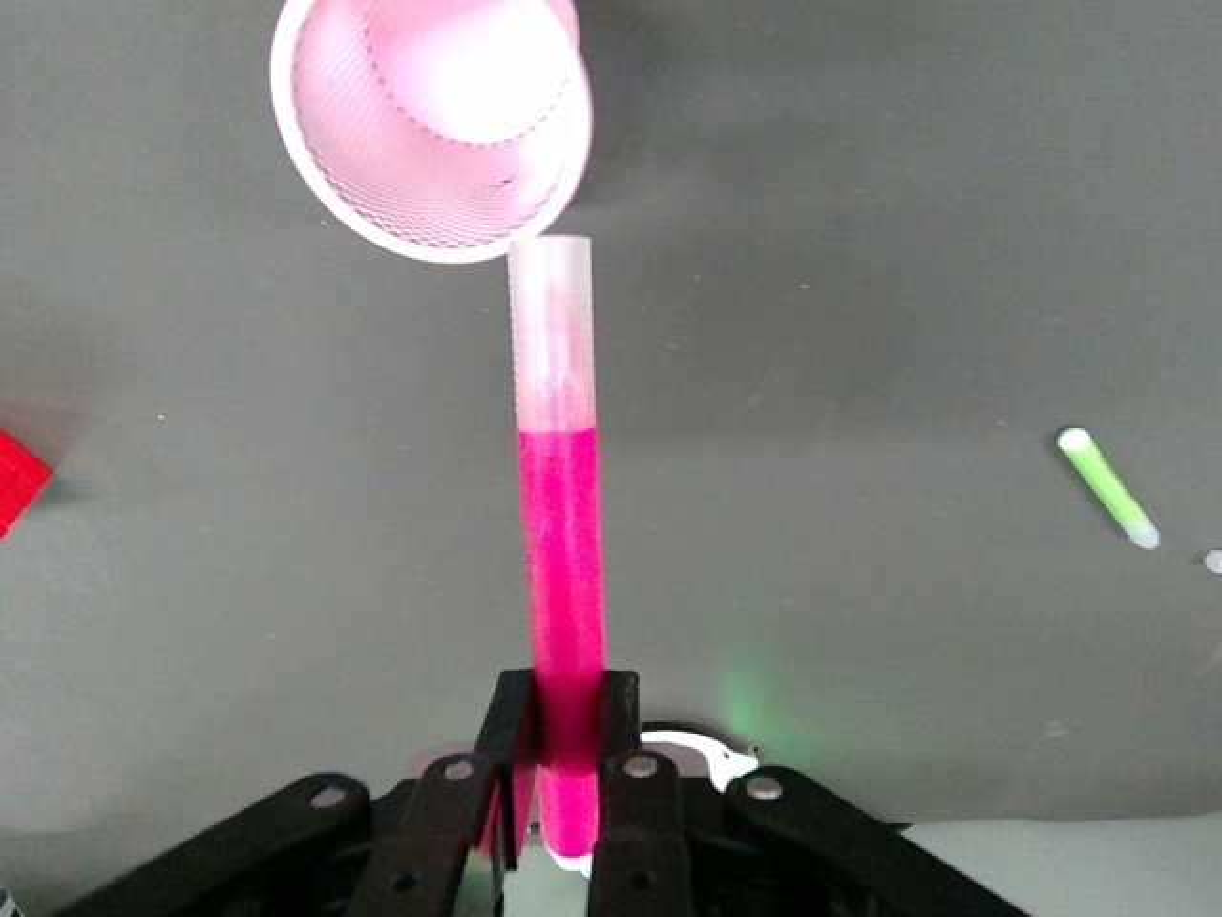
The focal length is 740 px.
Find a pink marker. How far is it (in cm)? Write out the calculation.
Location: (548, 266)
Endpoints: (528, 553), (601, 550)
Span in pixels = sqrt((601 - 528)^2 + (553 - 550)^2) = 73 px
Actual span ≈ 1.3 cm
Distance from the camera = focal length * actual span / span in pixels = 740 * 1.3 / 73 = 13.2 cm
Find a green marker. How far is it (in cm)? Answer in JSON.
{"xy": [1075, 440], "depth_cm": 42.5}
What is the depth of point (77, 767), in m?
0.655
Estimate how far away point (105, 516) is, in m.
0.447
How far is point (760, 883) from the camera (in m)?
0.107
